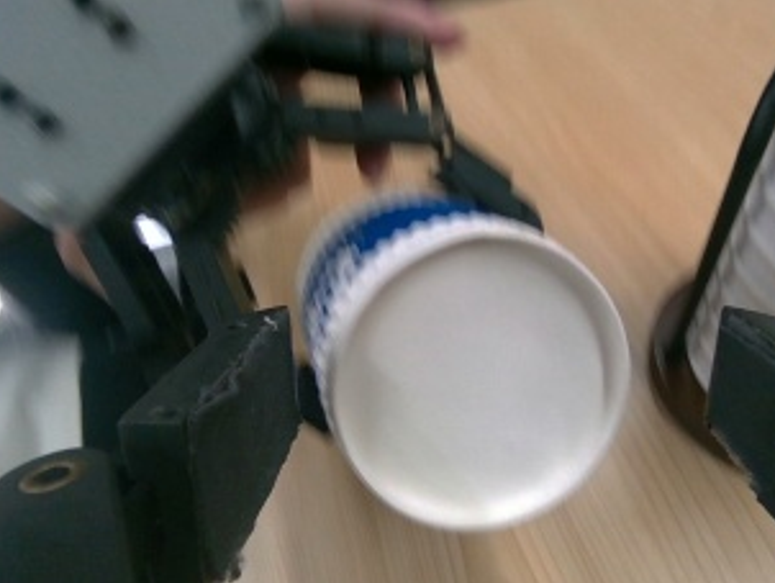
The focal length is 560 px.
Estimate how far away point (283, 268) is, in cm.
30.2
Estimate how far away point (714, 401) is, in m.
0.09
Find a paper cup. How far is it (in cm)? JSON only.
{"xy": [468, 340], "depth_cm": 12.4}
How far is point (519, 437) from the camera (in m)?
0.13
